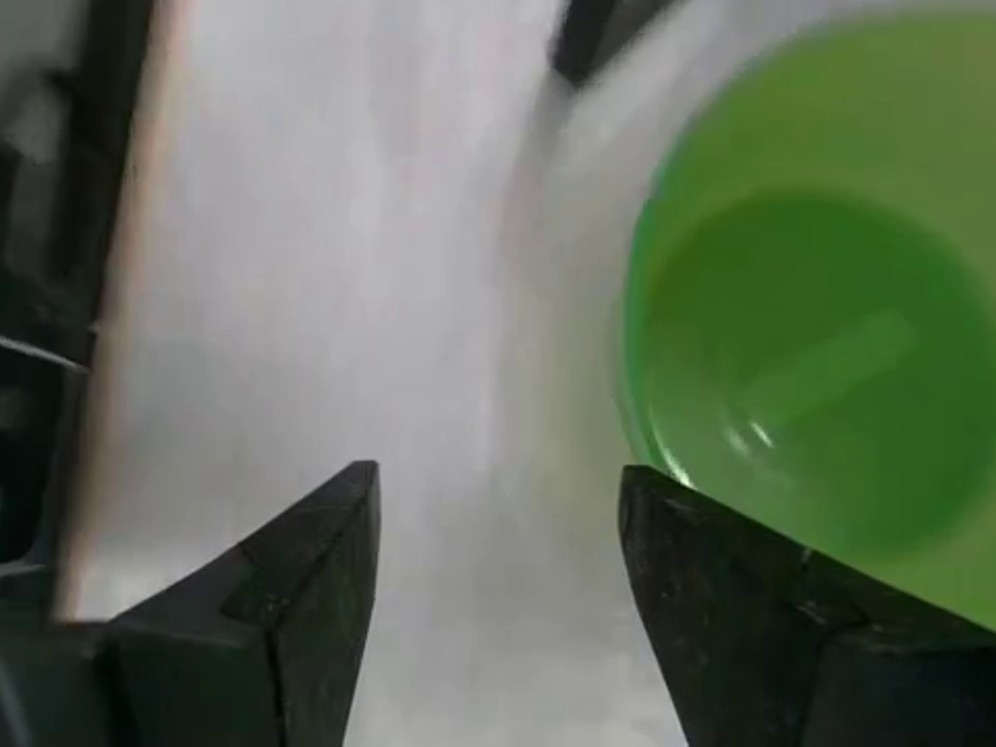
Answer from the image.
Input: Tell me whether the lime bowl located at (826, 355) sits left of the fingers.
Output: Nope
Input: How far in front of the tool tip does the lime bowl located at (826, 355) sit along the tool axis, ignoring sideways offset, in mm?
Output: 48
